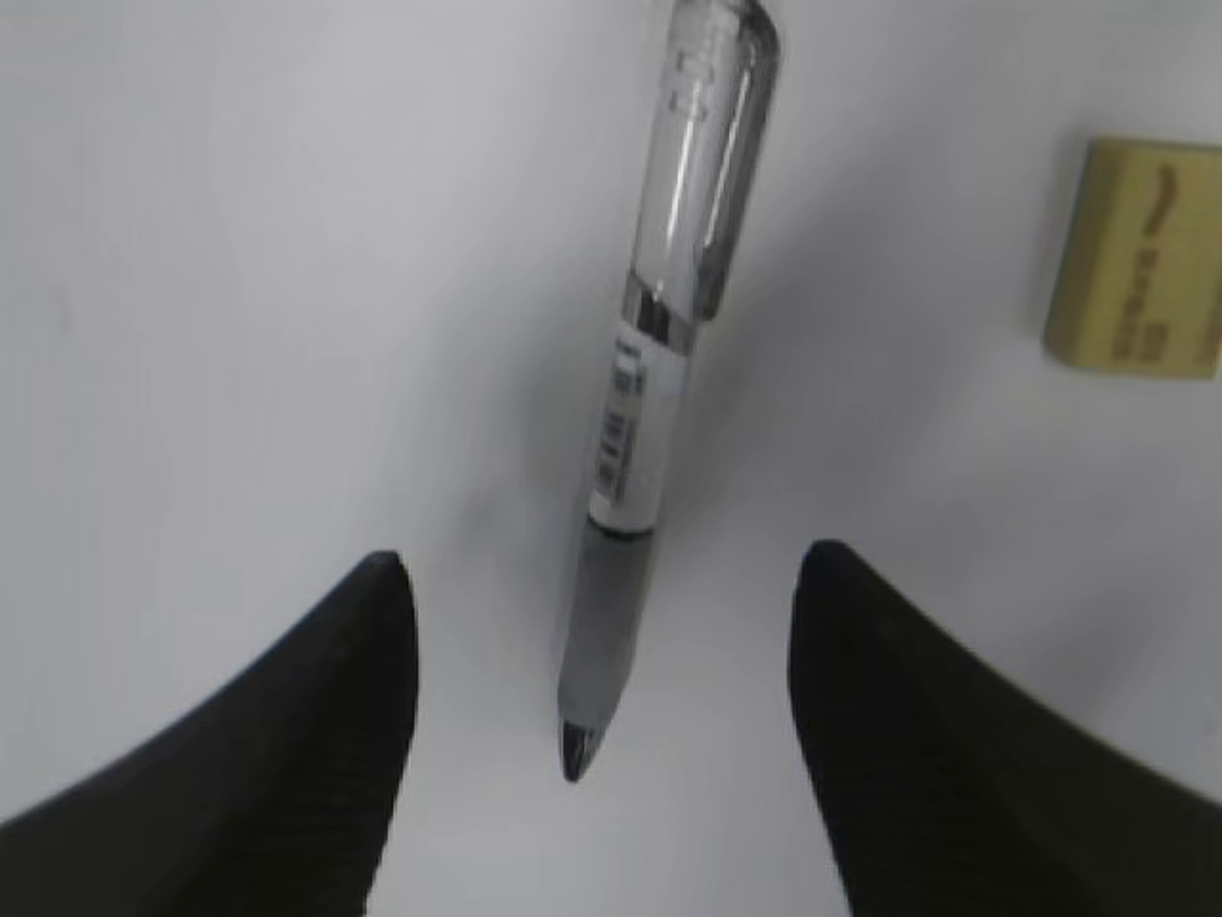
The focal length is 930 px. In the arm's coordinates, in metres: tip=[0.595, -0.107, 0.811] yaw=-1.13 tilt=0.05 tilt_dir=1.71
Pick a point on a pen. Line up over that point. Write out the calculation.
Pen: at (650, 402)
Where the gripper would land: (610, 512)
Gap right in the picture ≈ 0.005 m
Gap up in the picture ≈ 0.018 m
Picture right, in the arm's axes = (cos(yaw), sin(yaw)) = (cos(-1.13), sin(-1.13)) = (0.427, -0.904)
Picture up, in the arm's axes = (-sin(yaw), cos(yaw)) = (0.904, 0.427)
Move = gap right × picture right + gap up × picture up = 0.005 × (0.427, -0.904) + 0.018 × (0.904, 0.427) = (0.018, 0.003) m
Goal = tip + move = (0.595, -0.107) + (0.018, 0.003) = (0.613, -0.104) m
Length of the move = √(0.018² + 0.003²) = 0.018 m
Lined up before moving (within 0.02 m)? 0.018 < 0.02, so yes
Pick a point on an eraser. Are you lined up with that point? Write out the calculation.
Eraser: at (1135, 253)
Where the gripper would land: (610, 512)
Gap right in the picture ≈ 0.071 m
Gap up in the picture ≈ 0.042 m
Picture right, in the arm's axes = (cos(yaw), sin(yaw)) = (cos(-1.13), sin(-1.13)) = (0.427, -0.904)
Picture up, in the arm's axes = (-sin(yaw), cos(yaw)) = (0.904, 0.427)
Move = gap right × picture right + gap up × picture up = 0.071 × (0.427, -0.904) + 0.042 × (0.904, 0.427) = (0.068, -0.046) m
Goal = tip + move = (0.595, -0.107) + (0.068, -0.046) = (0.663, -0.153) m
Length of the move = √(0.068² + (-0.046)²) = 0.082 m
Lined up (within 0.02 m)? 0.082 ≥ 0.02, so no
